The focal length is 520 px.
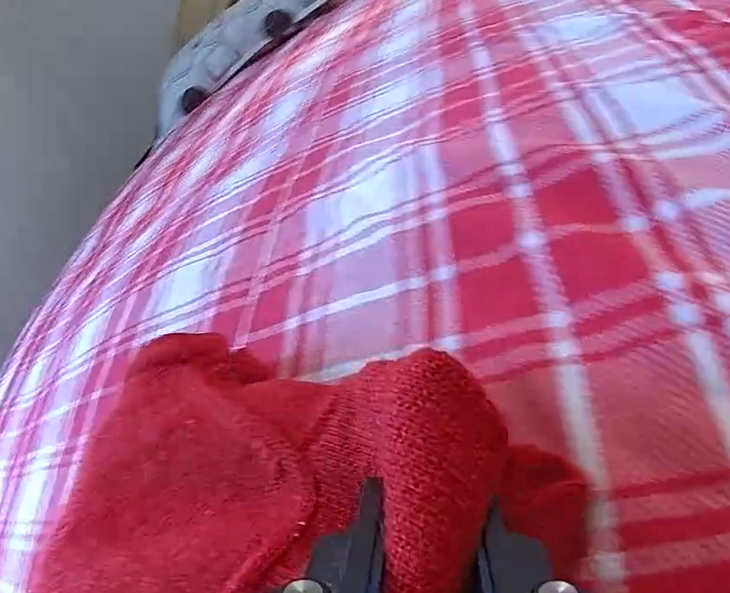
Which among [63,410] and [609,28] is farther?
[63,410]

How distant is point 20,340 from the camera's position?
29.13 inches

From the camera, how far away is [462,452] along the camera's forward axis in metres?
0.104

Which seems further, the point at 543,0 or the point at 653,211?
the point at 543,0

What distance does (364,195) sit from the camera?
297 millimetres

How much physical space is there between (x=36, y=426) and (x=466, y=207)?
1.457 ft

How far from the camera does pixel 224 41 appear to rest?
3.668ft

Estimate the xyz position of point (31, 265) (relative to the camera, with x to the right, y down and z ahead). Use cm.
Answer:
(-117.5, -14.4, 154.1)

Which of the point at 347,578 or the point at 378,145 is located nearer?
the point at 347,578

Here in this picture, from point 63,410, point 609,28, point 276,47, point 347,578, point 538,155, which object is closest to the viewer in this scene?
point 347,578

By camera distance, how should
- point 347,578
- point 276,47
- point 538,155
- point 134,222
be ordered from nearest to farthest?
point 347,578 < point 538,155 < point 134,222 < point 276,47

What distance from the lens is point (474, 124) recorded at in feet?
0.927

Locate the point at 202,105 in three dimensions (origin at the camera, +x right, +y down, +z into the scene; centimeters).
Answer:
(-39.0, -45.7, 112.7)

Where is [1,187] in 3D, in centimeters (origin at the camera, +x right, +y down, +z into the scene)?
(-131.3, -43.1, 149.1)

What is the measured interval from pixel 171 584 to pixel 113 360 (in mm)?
284

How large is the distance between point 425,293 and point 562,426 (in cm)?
8.9

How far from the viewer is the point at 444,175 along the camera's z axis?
0.261m

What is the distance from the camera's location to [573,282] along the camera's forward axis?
16.5 centimetres

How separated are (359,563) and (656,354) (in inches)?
3.99

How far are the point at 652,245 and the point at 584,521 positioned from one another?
0.320 ft

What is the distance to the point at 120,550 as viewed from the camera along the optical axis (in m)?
0.141

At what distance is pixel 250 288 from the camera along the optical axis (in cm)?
30.6
